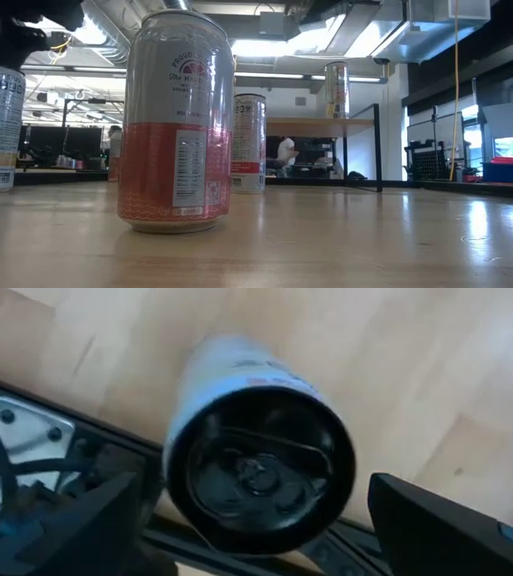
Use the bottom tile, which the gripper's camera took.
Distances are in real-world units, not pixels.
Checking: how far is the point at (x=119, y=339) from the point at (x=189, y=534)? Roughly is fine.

About 148 mm

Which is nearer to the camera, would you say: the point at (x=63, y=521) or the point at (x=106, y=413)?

The point at (x=63, y=521)

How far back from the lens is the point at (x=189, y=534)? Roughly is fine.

About 282 mm

